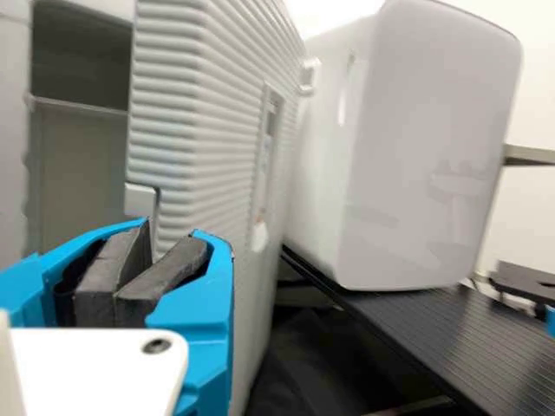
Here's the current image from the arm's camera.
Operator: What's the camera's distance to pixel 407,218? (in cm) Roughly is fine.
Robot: approx. 47 cm
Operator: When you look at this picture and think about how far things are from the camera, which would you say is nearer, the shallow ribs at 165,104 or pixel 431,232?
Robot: the shallow ribs at 165,104
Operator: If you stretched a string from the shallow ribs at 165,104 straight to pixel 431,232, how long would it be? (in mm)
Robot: approx. 399 mm
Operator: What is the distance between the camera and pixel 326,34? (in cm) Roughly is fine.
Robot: approx. 47 cm
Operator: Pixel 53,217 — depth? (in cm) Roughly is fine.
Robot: approx. 31 cm
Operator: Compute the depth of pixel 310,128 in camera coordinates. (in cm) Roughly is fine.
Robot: approx. 50 cm
